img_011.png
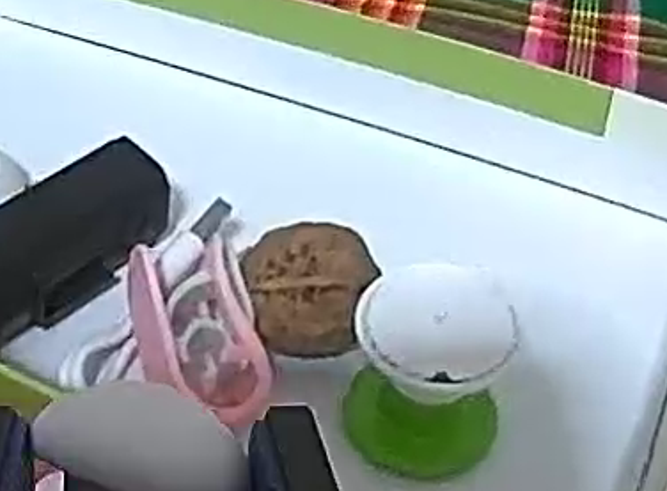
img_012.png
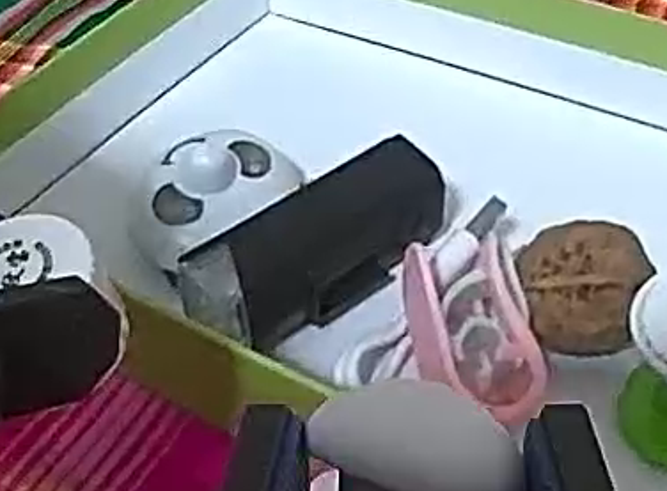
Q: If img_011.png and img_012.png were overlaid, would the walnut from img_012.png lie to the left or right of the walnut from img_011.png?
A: right
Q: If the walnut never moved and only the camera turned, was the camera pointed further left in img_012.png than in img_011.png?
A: yes
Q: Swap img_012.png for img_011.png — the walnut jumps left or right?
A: left
